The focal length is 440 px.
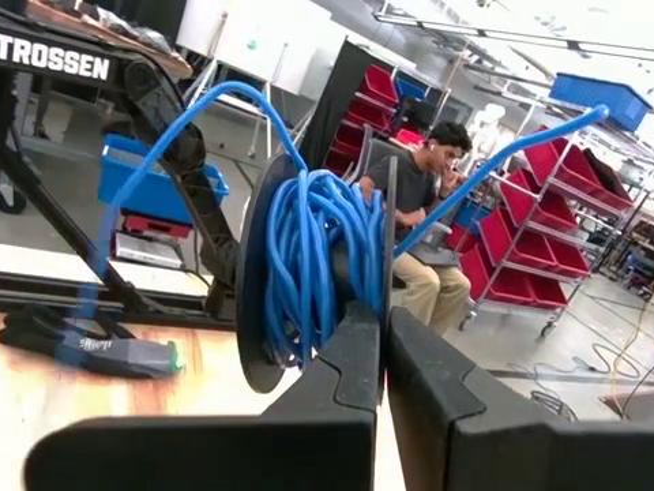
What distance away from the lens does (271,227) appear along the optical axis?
0.380ft

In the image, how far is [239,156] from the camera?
512.8 cm

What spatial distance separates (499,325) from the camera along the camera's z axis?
367.0 cm

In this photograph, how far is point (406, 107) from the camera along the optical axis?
15.789 feet

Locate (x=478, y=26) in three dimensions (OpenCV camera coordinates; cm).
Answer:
(177.6, -255.4, 508.3)

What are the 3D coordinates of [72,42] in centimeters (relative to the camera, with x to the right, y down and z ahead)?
(-24.0, -19.1, 42.2)

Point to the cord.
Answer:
[309,259]

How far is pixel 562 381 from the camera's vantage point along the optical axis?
10.356ft

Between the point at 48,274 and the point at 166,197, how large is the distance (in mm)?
1419

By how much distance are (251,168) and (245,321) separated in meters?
5.007

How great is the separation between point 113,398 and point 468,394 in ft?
1.958

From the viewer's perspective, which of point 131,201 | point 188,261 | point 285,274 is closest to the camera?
point 285,274

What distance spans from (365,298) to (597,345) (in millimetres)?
4948

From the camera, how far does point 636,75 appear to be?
4341 millimetres

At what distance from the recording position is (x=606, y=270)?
550.4cm

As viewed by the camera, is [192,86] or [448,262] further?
[192,86]

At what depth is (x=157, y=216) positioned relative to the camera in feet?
6.925

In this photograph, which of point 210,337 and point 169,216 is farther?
point 169,216
